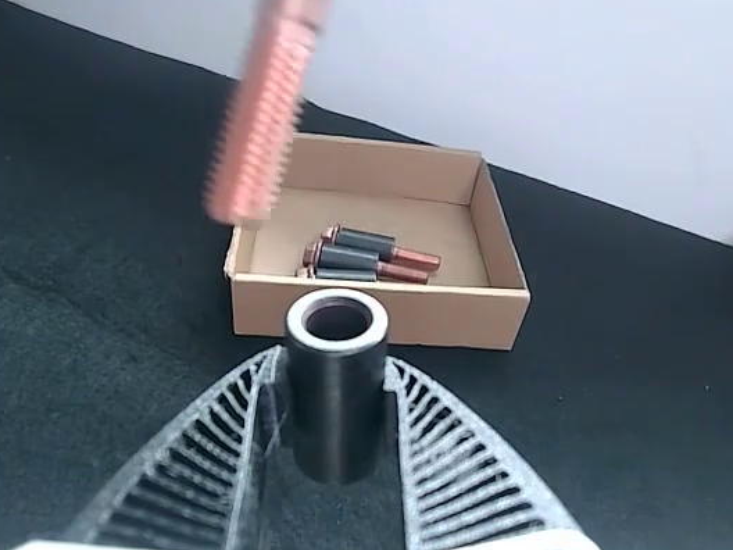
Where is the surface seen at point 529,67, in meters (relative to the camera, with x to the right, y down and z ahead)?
(0.118, -0.150, 0.457)

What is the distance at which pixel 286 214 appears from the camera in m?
0.421

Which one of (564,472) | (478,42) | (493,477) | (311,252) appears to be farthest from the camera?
(478,42)

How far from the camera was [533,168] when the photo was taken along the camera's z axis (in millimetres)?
496

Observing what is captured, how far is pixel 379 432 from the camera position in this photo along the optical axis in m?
0.124

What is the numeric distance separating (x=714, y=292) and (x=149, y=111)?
0.444 m

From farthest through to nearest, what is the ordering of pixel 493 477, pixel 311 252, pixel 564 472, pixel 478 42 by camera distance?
pixel 478 42 > pixel 311 252 > pixel 564 472 > pixel 493 477

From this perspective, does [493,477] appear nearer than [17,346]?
Yes

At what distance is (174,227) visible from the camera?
400 millimetres

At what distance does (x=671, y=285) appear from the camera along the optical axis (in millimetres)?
429

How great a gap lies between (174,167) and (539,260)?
266 mm

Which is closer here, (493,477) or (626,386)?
(493,477)

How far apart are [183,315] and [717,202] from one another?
37.6cm

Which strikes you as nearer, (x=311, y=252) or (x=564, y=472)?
(x=564, y=472)

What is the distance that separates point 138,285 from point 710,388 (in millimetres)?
326

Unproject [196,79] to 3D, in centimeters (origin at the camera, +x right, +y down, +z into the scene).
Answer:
(-15.5, -17.8, 57.1)

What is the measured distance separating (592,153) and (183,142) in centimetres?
30.9

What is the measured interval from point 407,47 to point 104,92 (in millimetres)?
257

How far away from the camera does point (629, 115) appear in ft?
1.476

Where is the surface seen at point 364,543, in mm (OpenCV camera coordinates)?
(-1, 111, 264)

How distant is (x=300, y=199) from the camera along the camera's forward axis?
43.4cm

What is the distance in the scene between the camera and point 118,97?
52.4 cm

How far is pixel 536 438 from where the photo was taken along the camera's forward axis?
316 mm
